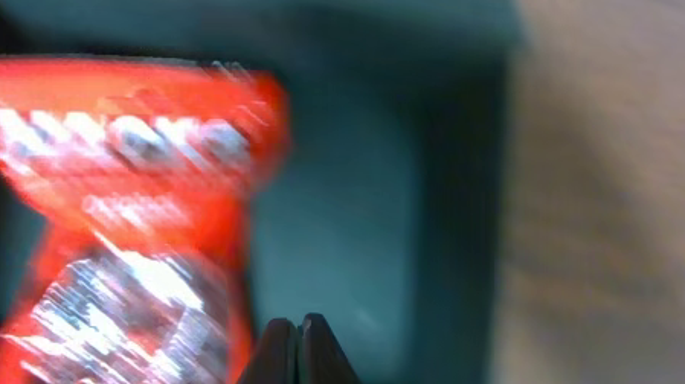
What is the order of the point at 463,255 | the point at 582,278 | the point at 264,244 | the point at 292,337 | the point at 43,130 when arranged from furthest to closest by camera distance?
the point at 582,278
the point at 264,244
the point at 463,255
the point at 43,130
the point at 292,337

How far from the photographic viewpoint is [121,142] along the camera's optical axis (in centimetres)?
18.0

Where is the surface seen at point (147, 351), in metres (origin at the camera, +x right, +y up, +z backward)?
(-0.072, -0.059, -0.179)

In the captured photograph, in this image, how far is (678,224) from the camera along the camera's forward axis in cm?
30.5

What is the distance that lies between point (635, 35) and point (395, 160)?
0.571 ft

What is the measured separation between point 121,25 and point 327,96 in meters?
0.103

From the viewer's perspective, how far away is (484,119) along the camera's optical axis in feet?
0.683

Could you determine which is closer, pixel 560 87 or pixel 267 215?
pixel 267 215

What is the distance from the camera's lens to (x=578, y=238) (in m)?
0.286

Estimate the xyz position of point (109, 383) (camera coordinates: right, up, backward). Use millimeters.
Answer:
(-85, -70, -175)

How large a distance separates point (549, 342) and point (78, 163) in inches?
9.74

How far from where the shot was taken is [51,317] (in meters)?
0.172

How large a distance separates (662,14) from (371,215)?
22.6 cm

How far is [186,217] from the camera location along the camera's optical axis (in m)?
0.187

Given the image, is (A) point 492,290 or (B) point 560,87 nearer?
(A) point 492,290

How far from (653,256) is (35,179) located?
1.041ft

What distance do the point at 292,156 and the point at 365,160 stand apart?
0.038m

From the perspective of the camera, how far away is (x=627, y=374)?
0.288 m

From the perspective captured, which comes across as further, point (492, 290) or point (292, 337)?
point (492, 290)

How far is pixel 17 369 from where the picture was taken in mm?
168

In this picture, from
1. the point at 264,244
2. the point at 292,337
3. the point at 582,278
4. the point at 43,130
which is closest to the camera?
the point at 292,337

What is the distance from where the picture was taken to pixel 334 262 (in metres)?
0.244

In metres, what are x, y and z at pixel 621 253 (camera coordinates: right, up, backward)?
(0.155, -0.034, -0.293)
